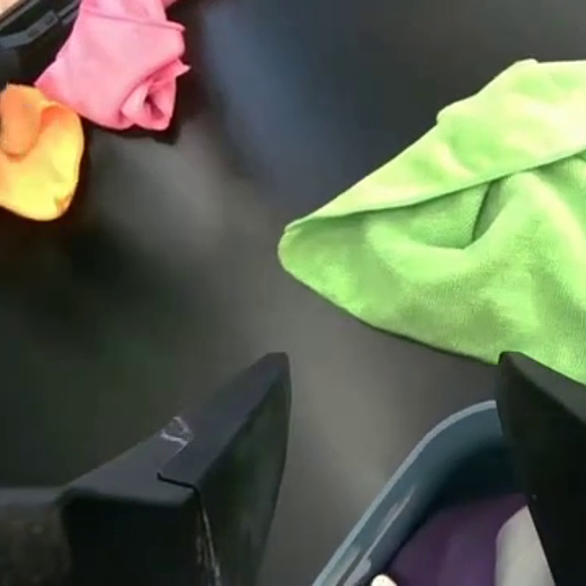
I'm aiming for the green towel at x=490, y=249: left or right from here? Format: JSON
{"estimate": "right"}
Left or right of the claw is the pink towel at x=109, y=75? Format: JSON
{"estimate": "left"}
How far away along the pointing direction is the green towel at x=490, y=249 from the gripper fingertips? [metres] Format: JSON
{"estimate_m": 0.201}
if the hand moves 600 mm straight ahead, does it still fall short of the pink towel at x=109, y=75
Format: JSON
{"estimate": false}
